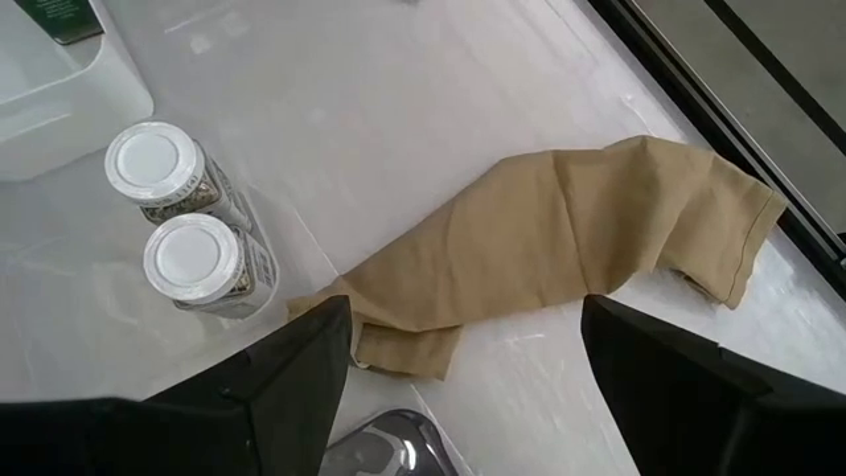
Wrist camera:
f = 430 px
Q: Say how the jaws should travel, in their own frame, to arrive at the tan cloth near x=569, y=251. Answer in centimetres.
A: It's 10.1 cm to the right, 7.3 cm down and 22.2 cm forward.
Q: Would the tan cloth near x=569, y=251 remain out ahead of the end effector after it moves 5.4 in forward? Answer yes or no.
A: yes
